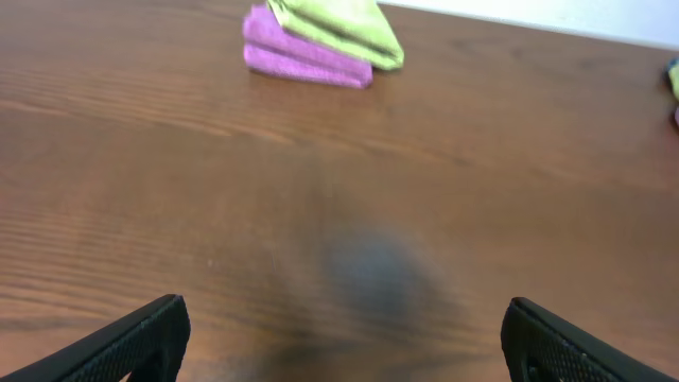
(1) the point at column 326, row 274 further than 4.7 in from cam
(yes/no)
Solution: Yes.
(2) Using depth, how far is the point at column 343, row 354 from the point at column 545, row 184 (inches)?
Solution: Around 10.4 in.
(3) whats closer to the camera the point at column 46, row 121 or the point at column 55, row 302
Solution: Closer: the point at column 55, row 302
